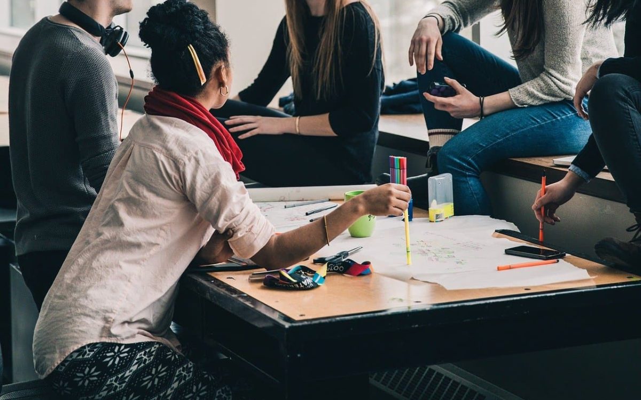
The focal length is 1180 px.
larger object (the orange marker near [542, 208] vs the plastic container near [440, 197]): the orange marker
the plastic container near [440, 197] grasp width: 0.06 m
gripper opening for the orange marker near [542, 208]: 0.01 m
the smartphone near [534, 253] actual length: 0.13 m
